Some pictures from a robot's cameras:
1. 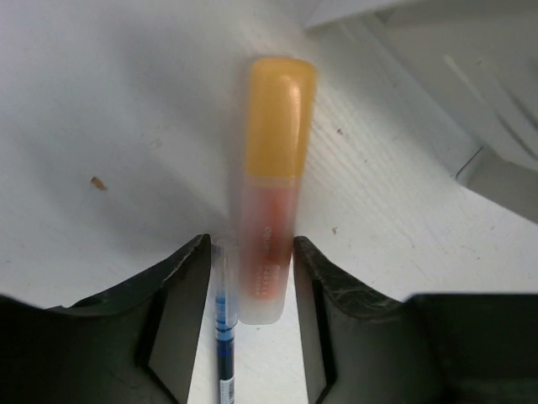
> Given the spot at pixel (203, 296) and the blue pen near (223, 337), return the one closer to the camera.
spot at pixel (203, 296)
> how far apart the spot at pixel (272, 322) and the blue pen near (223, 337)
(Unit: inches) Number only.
1.1
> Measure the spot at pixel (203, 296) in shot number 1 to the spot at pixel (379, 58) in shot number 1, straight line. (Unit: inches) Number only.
4.7
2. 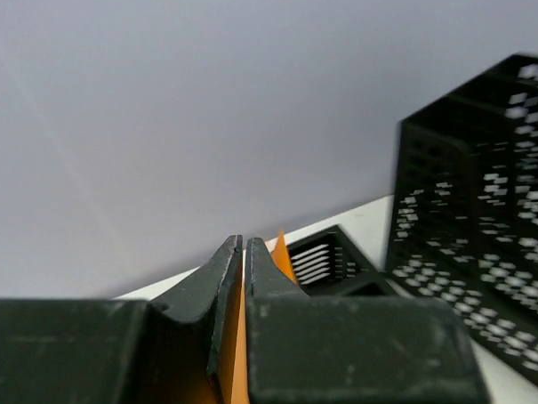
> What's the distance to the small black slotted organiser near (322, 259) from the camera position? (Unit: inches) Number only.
19.4
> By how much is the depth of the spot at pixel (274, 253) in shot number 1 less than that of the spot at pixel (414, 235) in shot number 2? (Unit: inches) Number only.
12.2
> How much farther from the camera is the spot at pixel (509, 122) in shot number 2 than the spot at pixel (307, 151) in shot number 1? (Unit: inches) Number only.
9.9
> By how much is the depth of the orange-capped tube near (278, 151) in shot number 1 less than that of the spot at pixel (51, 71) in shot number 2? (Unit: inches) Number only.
10.4
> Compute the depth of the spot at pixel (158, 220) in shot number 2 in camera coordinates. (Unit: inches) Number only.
22.2
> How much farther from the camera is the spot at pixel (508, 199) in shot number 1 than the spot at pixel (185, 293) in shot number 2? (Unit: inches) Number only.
2.0
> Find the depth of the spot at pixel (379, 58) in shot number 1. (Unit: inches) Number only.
5.1
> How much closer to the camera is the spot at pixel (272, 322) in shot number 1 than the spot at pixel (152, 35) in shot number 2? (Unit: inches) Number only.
9.5
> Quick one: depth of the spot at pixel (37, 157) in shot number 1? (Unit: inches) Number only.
5.0
